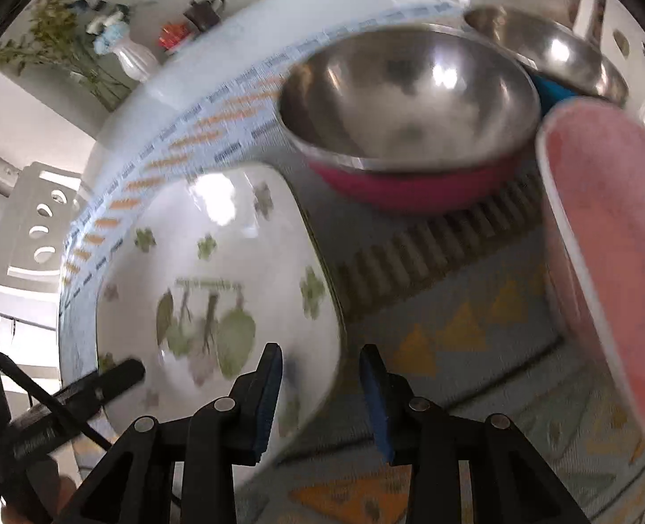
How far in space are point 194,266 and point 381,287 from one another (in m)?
0.115

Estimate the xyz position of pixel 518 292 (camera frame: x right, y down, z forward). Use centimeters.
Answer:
(9.4, 1.3, 10.6)

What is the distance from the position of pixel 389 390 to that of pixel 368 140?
0.455 ft

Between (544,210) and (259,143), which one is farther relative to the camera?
(259,143)

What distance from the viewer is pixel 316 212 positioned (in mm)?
154

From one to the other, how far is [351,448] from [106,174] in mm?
445

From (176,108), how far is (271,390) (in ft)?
1.156

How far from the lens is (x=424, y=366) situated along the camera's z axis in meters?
0.111

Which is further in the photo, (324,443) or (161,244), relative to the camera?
(161,244)

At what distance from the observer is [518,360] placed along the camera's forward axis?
9.7 cm

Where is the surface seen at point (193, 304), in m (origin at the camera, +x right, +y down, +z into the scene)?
(-0.081, 0.026, 0.156)

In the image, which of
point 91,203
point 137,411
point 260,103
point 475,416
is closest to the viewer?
point 475,416

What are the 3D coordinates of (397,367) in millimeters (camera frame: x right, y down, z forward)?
(34, 48, 115)

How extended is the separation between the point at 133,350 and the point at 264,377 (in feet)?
0.412

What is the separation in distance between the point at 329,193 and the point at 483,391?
5.18 inches

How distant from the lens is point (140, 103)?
362 millimetres

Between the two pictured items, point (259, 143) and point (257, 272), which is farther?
point (259, 143)

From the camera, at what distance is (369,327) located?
0.409 ft

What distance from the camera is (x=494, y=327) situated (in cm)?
10.6

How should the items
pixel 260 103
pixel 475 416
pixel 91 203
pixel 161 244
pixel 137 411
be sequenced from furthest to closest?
pixel 91 203 → pixel 260 103 → pixel 161 244 → pixel 137 411 → pixel 475 416

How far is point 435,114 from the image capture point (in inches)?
5.90

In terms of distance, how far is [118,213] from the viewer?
0.239m

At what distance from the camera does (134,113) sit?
0.351 metres
